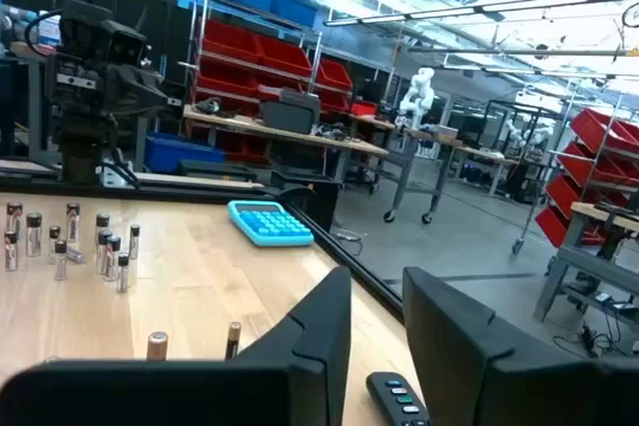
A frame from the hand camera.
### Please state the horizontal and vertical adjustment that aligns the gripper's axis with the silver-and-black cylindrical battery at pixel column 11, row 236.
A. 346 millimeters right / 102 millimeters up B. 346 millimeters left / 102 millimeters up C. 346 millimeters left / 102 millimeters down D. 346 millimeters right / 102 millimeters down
C.

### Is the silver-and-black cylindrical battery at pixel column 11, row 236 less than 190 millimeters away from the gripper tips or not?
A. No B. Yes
A.

